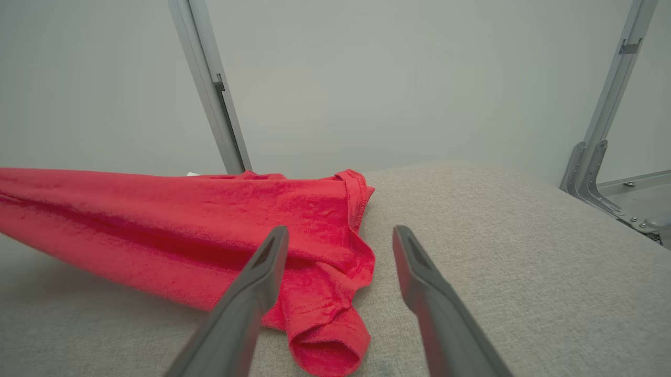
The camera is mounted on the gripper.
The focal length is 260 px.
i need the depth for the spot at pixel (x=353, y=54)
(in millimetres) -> 577 mm
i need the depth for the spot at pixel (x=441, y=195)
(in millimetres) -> 309 mm
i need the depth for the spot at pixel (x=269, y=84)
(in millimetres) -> 590 mm
